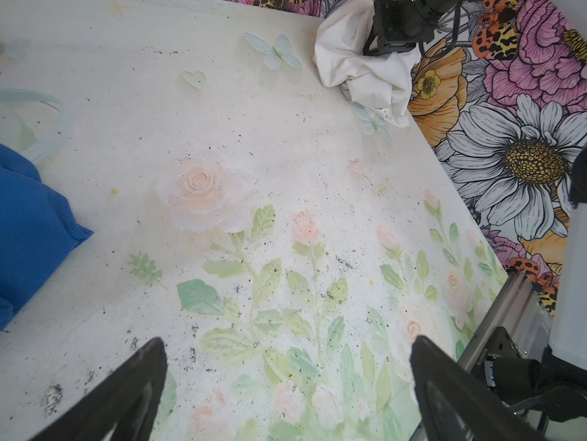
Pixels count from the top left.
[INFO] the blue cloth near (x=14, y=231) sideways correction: Left by 21 centimeters.
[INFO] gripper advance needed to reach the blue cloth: 11 centimeters.
